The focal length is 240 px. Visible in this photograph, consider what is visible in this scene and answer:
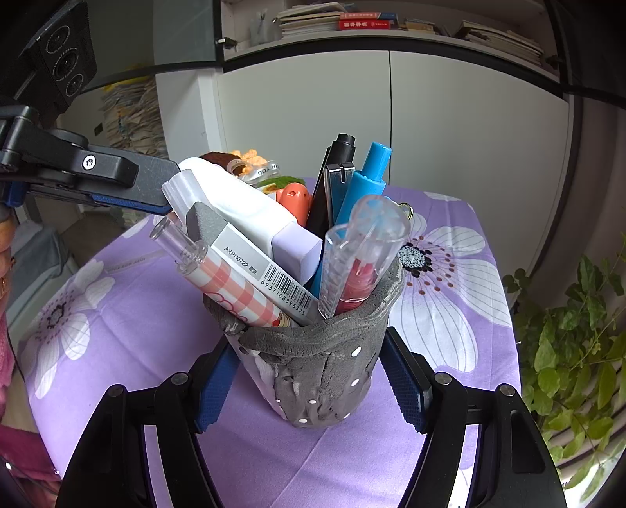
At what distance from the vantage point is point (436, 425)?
0.165 feet

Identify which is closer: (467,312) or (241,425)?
(241,425)

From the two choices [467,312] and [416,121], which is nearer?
[467,312]

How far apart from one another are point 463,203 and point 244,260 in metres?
0.411

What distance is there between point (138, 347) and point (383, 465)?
208 mm

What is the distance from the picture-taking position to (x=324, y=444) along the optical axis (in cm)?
11.0

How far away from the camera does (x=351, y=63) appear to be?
0.424m

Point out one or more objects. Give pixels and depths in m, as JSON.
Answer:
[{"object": "white correction-tape dispenser", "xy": [234, 210], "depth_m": 0.074}, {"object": "purple floral cloth", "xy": [449, 313], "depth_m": 0.178}]

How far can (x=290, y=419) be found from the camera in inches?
4.27

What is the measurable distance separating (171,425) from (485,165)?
70.0 centimetres

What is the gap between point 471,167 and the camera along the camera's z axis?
47.7 cm

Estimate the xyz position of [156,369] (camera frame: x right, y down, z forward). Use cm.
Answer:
(-12.1, 8.0, 14.8)

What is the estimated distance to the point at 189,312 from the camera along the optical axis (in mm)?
197

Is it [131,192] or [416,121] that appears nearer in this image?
[131,192]

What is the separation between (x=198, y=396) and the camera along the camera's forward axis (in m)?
0.066

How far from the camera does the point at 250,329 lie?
0.068 m

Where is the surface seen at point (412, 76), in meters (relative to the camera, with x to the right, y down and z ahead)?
(0.237, -0.450, 0.395)
